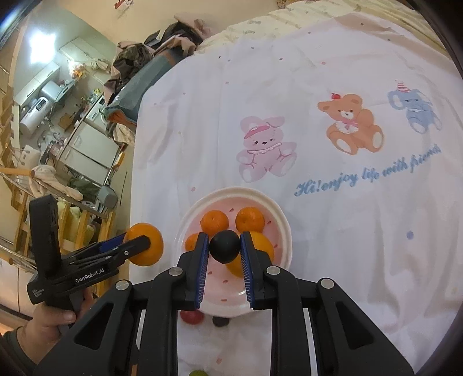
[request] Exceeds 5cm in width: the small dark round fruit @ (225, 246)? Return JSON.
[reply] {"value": false}
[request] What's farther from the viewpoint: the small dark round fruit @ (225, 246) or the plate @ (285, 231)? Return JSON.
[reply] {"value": "plate"}
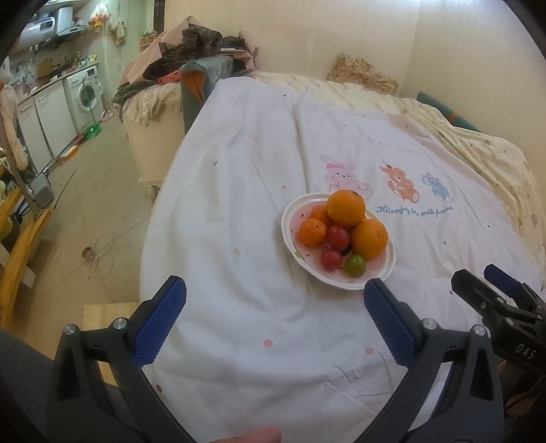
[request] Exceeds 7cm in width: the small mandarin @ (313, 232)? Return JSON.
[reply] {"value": false}
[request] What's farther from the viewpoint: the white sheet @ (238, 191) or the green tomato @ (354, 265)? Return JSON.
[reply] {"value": "white sheet"}
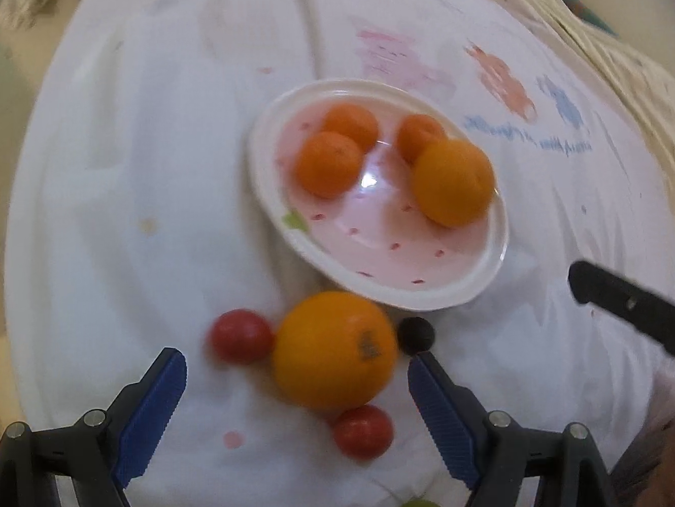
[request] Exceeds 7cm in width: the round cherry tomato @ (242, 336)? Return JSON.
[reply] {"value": false}
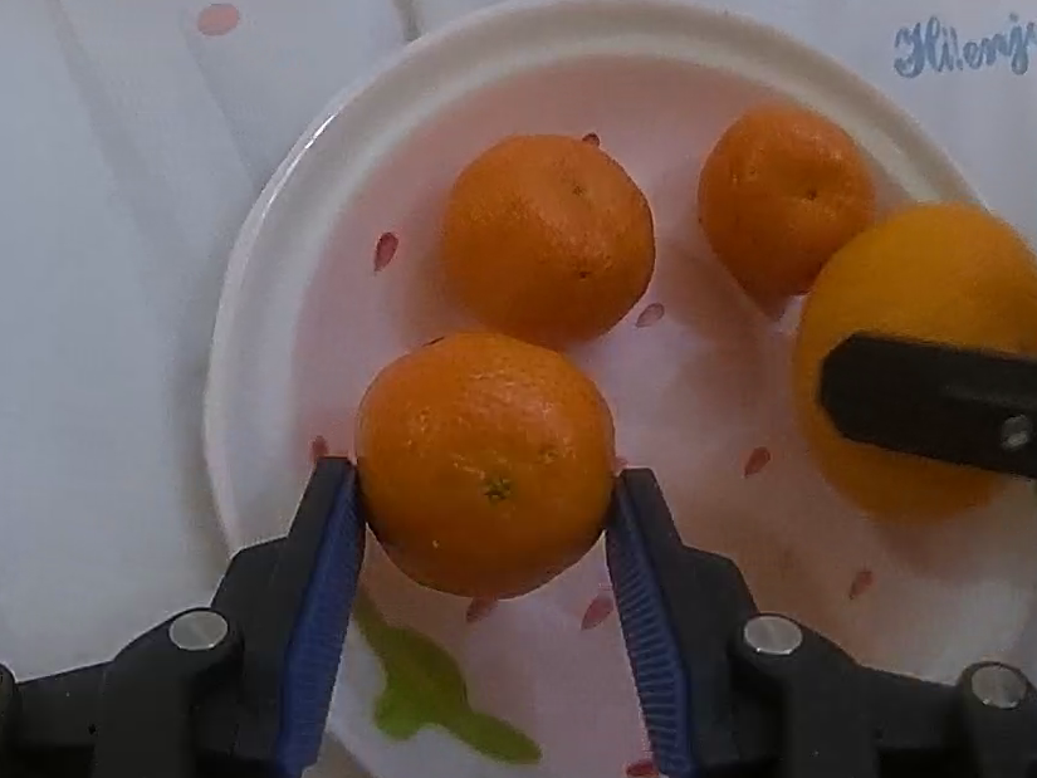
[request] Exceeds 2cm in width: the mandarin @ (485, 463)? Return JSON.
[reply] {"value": true}
